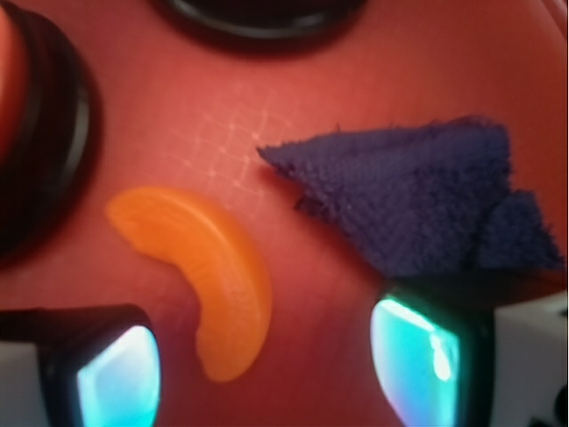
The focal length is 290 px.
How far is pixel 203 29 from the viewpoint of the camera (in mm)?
91

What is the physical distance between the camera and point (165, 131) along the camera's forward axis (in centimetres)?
9.0

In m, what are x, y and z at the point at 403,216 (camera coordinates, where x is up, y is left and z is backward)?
(0.000, -0.036, -0.080)

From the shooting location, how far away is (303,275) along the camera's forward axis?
0.091 m

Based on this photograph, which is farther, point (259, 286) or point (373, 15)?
point (373, 15)

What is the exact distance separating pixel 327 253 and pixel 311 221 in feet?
0.037

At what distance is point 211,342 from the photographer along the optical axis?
0.081 metres

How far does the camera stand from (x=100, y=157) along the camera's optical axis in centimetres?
8.6

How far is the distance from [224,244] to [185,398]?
47 millimetres

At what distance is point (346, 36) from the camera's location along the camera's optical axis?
101 millimetres

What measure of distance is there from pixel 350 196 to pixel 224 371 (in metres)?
0.059

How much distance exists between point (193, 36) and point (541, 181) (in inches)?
5.60

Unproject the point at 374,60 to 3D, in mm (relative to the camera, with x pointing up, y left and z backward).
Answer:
(56, -37, -102)

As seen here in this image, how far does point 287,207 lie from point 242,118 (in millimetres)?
32

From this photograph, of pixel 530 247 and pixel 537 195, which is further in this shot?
pixel 537 195

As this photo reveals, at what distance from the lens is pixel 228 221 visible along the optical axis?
0.278ft

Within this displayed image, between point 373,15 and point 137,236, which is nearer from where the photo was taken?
point 137,236

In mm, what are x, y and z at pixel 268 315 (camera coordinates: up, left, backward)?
(-28, 0, -84)

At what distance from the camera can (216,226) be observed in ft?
0.263

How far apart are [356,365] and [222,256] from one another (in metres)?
0.055

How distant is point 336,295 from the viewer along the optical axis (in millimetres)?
92
